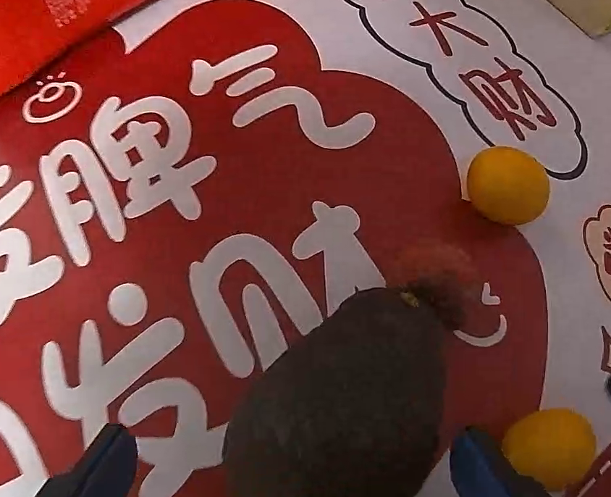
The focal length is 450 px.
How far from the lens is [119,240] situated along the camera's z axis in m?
0.166

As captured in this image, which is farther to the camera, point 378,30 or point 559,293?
point 378,30

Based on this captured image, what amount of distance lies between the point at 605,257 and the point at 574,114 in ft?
0.286

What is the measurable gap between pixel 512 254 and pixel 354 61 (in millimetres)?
119

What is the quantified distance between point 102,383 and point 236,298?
59 mm

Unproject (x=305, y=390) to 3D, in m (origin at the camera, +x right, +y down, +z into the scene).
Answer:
(0.000, 0.033, 0.101)

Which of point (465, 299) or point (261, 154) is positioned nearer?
point (465, 299)

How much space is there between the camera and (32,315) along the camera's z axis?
15.2 cm

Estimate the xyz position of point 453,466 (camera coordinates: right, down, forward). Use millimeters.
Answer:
(42, 59, 107)

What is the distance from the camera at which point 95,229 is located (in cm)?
16.8

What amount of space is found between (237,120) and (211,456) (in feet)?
0.453

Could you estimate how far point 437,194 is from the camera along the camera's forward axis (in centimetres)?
18.2

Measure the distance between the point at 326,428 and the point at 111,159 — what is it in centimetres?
14.8

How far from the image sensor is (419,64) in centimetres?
21.2

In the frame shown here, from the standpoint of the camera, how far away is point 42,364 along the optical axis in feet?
0.477

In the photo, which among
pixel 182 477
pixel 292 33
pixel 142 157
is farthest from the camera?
pixel 292 33

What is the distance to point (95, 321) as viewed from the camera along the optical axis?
153 millimetres

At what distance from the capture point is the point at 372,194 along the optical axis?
180 millimetres

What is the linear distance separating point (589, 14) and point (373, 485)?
1.051 ft

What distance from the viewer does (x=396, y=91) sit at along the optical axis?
0.666 feet

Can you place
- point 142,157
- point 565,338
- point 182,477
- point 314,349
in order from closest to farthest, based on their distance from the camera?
point 314,349, point 182,477, point 565,338, point 142,157

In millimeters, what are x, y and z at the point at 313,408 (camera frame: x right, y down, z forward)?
(2, 37, 98)

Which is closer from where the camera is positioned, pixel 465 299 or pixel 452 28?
pixel 465 299
